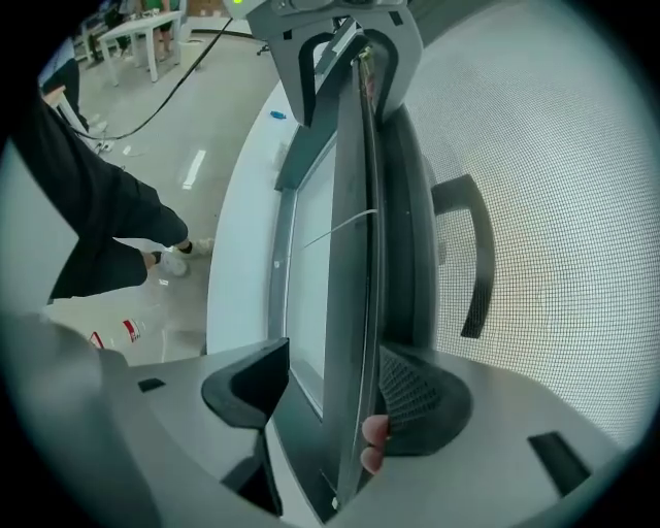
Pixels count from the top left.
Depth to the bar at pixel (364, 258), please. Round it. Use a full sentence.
The bar at pixel (364, 258) lies at roughly 11 cm from the camera.
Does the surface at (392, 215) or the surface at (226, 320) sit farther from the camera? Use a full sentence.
For the surface at (392, 215) versus the surface at (226, 320), the deeper object is the surface at (226, 320).
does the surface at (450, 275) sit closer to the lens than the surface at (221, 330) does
Yes.
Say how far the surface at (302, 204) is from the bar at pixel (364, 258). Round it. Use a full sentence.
The distance of the surface at (302, 204) from the bar at pixel (364, 258) is about 67 cm.
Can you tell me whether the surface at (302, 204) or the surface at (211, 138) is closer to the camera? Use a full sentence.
Between the surface at (302, 204) and the surface at (211, 138), the one more in the foreground is the surface at (302, 204).
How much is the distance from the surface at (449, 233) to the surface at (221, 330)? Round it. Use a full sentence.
The actual distance between the surface at (449, 233) and the surface at (221, 330) is close to 88 cm.
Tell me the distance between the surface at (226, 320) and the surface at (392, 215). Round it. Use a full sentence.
The real-world distance between the surface at (226, 320) and the surface at (392, 215) is approximately 82 cm.
